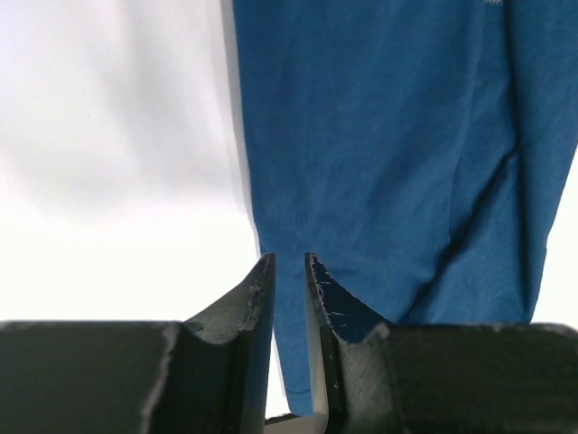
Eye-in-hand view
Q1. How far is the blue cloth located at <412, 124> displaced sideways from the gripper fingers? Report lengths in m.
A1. 0.067m to the right.

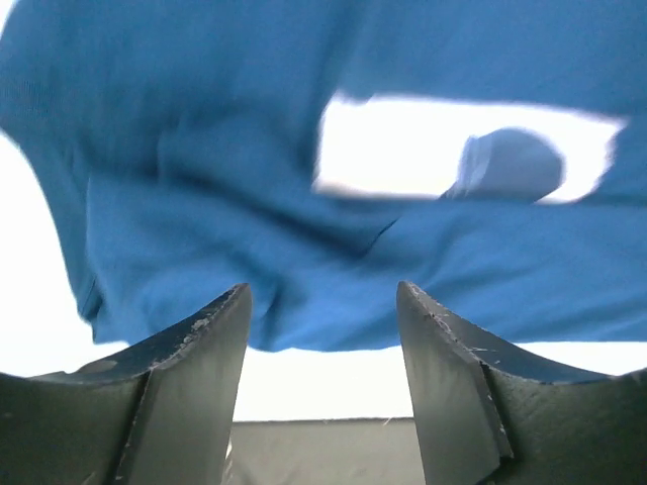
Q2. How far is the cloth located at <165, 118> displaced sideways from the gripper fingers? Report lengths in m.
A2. 0.087m to the left.

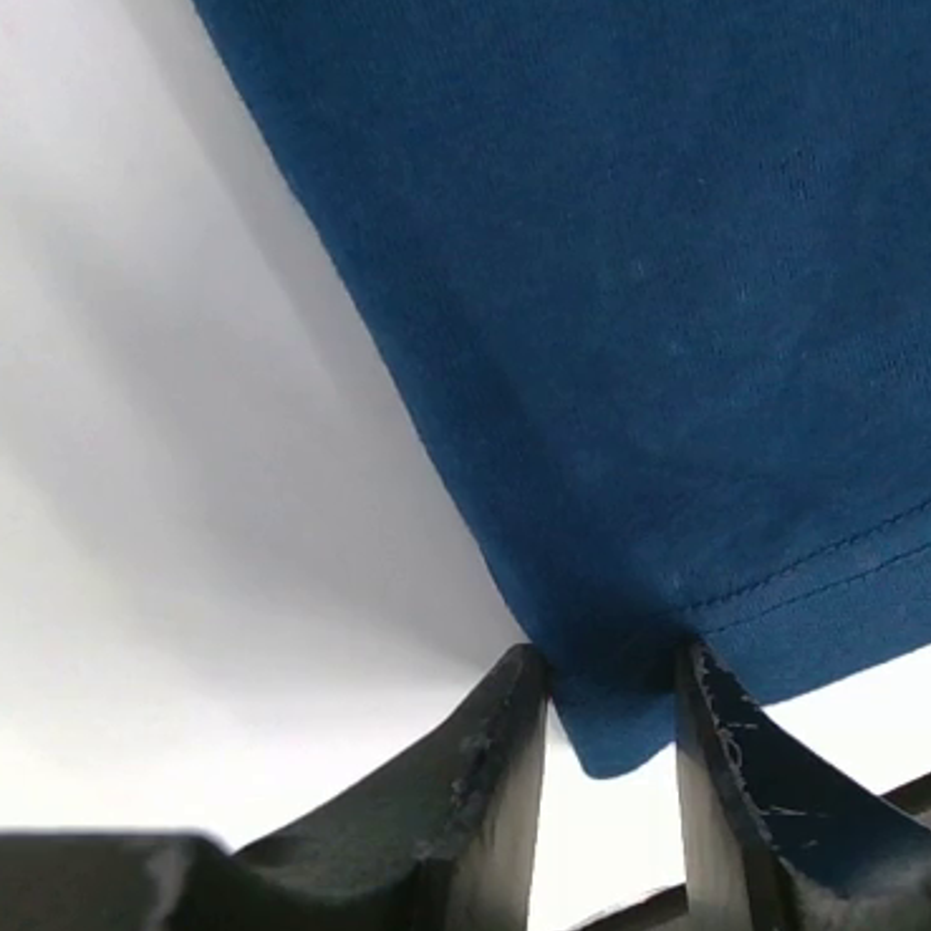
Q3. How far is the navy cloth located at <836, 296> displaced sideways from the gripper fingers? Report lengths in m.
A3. 0.031m to the right.

